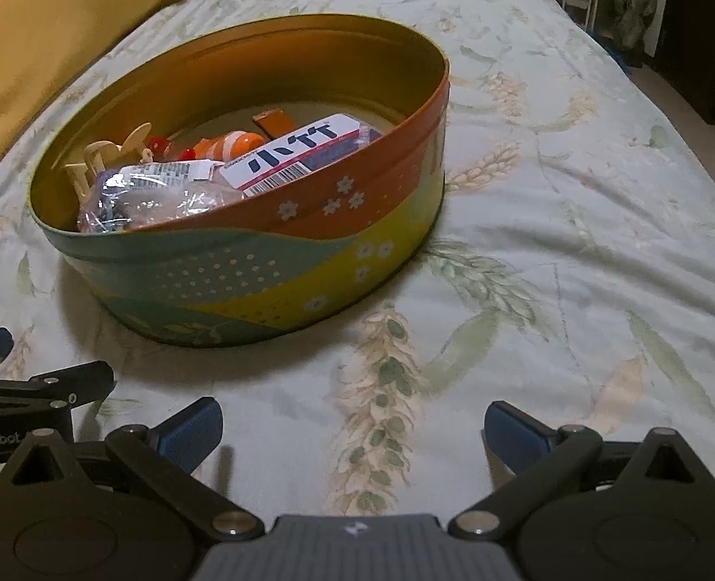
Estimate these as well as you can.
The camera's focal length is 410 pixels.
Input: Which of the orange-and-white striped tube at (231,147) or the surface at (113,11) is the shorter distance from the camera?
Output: That would be the orange-and-white striped tube at (231,147).
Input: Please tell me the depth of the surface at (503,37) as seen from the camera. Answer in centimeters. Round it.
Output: 40 centimeters or so.
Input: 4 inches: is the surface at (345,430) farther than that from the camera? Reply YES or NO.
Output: YES
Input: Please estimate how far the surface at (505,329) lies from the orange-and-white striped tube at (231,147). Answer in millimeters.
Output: approx 199 millimeters
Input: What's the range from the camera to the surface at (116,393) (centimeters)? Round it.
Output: Maybe 18 centimeters.
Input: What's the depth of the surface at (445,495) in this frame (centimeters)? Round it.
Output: Its depth is about 14 centimeters.
